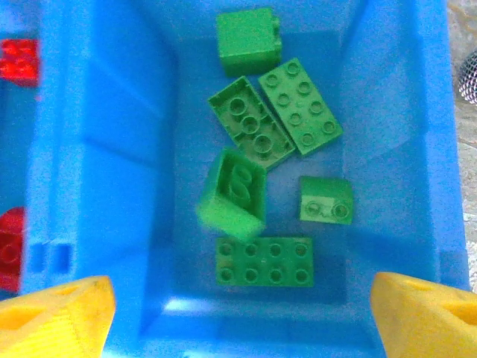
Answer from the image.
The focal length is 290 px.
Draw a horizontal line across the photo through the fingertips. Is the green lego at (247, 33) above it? yes
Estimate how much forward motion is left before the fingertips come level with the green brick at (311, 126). 12.3 centimetres
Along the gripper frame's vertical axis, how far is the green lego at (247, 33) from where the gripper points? up: 7.7 centimetres
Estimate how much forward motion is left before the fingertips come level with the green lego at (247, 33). 14.9 centimetres
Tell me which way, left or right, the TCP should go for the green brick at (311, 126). right
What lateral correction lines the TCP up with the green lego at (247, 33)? right: 0.5 centimetres
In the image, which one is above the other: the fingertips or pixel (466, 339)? the fingertips
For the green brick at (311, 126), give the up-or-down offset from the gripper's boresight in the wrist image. up: 2.0 centimetres
